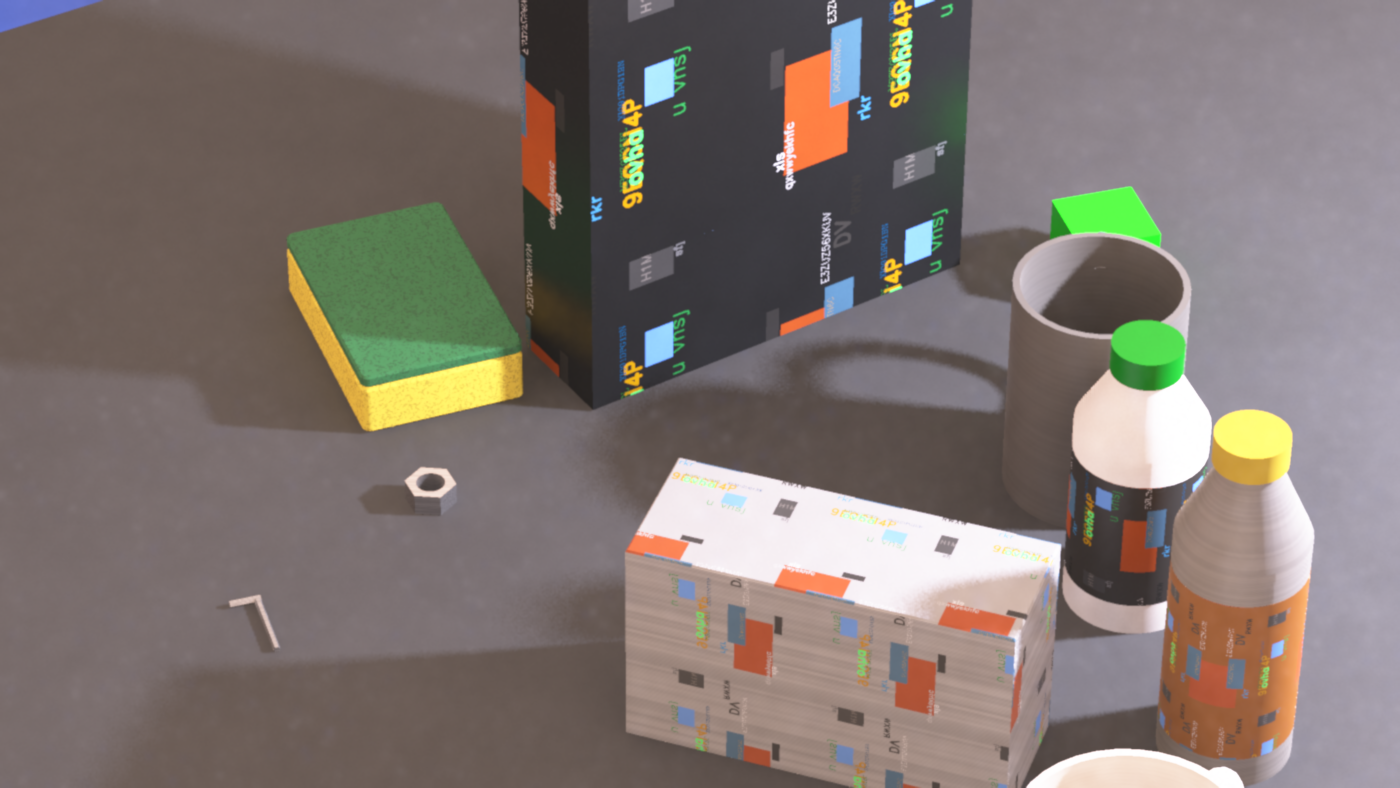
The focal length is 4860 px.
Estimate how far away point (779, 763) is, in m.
1.946
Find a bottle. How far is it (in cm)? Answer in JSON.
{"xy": [1236, 606], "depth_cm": 188.4}
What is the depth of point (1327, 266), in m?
2.218
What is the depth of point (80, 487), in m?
2.088
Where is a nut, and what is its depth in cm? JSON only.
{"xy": [430, 491], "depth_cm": 208.7}
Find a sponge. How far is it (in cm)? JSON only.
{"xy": [404, 316], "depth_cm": 213.3}
